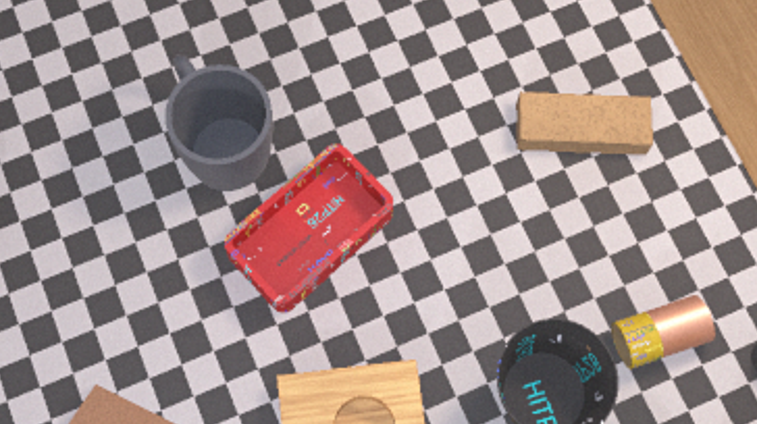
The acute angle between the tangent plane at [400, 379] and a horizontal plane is 0°.
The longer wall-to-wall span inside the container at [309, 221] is 4 inches.
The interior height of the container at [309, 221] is 1 inch.
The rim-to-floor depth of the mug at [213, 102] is 3 inches.
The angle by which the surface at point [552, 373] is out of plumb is 90°.
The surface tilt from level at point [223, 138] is 0°.
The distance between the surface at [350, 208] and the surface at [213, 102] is 5 inches.
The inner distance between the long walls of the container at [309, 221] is 2 inches.
